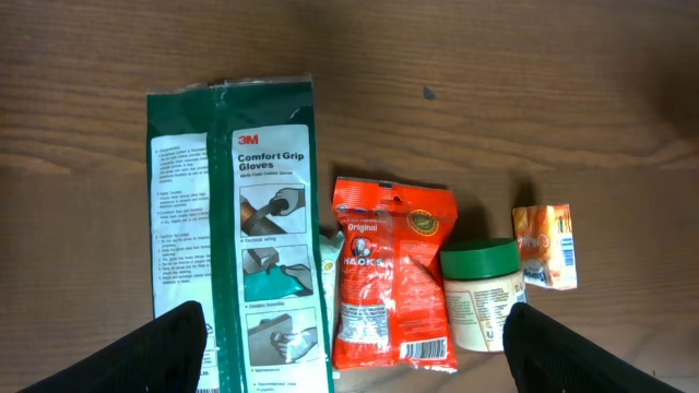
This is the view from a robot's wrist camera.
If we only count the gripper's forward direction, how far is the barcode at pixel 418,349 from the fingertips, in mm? 138
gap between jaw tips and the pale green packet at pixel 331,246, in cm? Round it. 20
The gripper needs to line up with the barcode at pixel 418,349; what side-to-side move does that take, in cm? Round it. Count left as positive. -6
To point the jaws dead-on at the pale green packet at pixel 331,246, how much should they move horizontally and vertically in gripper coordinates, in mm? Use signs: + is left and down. 17, 92
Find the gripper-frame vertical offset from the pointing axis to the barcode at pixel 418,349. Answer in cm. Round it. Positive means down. 17
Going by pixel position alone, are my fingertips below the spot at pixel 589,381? No.
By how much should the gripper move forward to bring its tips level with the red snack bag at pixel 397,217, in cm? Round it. 19
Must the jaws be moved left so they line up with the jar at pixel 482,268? No.
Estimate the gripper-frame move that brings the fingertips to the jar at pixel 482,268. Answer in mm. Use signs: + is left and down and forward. -103, 102, 157
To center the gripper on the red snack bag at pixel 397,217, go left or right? right
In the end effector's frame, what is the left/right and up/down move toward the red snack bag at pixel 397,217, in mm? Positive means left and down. -38, 77
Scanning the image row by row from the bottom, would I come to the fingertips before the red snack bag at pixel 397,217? Yes.
